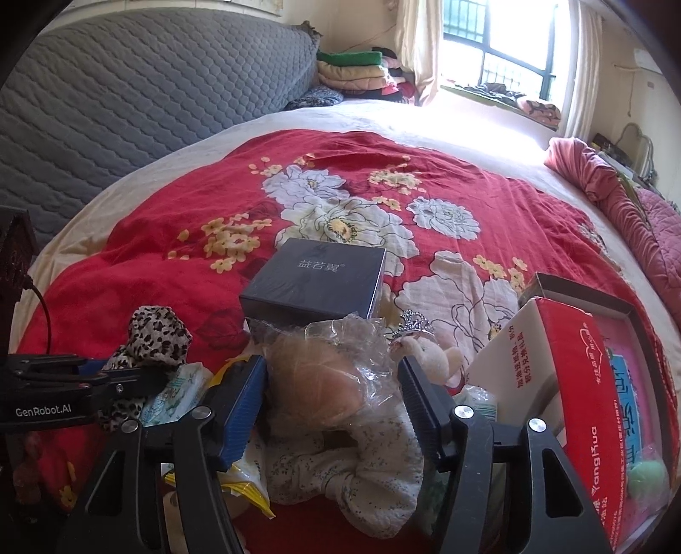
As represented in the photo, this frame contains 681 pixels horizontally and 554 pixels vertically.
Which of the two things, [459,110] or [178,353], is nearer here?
[178,353]

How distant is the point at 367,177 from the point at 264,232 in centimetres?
22.1

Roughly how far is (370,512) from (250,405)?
6.9 cm

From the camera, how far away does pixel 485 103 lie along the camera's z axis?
183.3 cm

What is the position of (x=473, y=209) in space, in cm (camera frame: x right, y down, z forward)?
(21.3, -12.6, 35.0)

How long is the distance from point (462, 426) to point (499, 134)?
1.531 m

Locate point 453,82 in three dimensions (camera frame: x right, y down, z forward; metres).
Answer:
(1.292, -2.294, 1.970)

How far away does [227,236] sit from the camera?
0.274m

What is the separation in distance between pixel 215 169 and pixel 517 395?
50.6 centimetres

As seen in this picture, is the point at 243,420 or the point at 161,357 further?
the point at 161,357

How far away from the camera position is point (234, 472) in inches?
3.28

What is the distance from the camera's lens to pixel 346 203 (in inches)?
13.24

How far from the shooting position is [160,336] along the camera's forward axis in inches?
5.37

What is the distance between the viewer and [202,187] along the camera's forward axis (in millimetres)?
354

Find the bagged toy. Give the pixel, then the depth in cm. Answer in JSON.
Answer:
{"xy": [315, 379], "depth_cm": 10.5}

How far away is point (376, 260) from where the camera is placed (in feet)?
0.542

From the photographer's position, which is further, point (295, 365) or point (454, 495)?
point (295, 365)

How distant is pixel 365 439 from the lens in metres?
0.109
